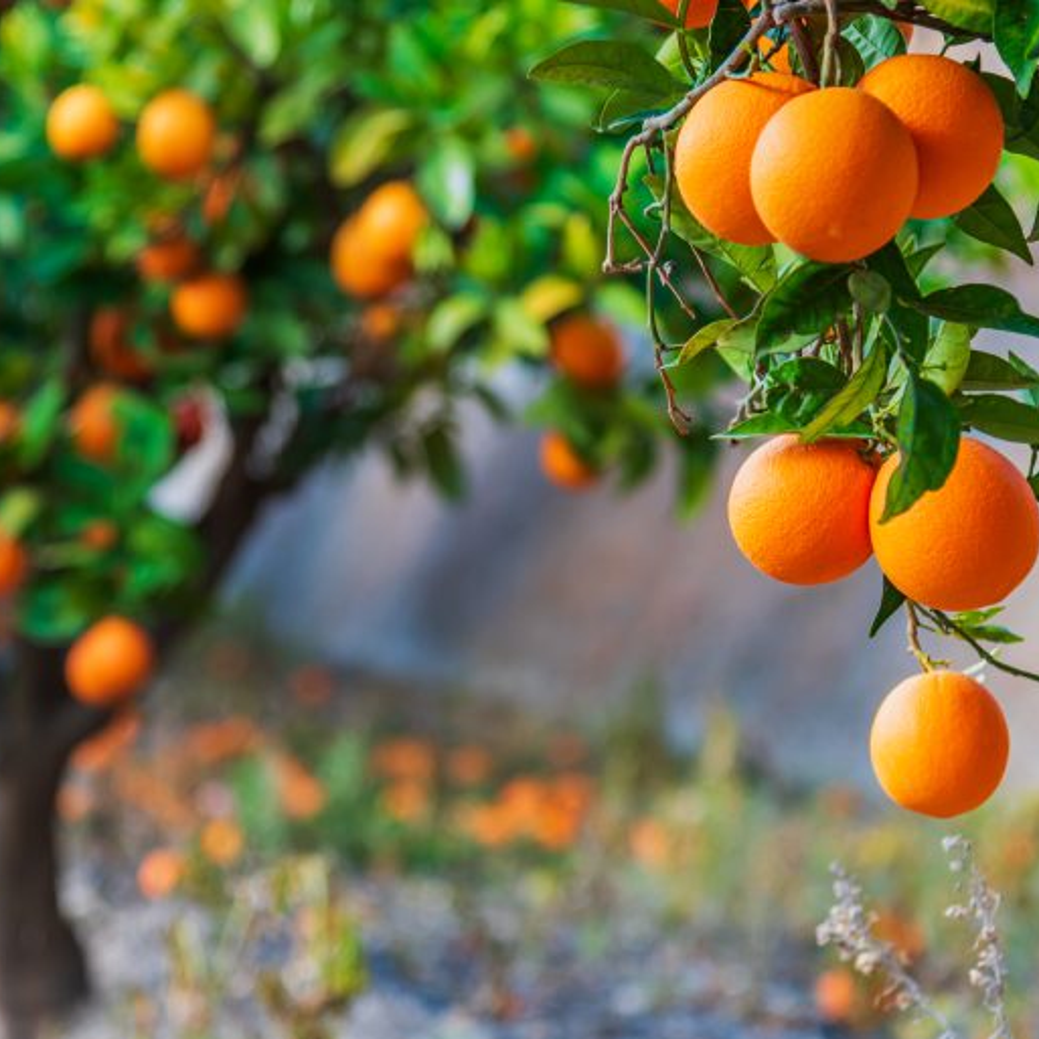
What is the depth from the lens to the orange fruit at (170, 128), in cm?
366.0
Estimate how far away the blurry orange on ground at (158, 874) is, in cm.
504.5
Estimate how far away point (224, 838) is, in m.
5.701
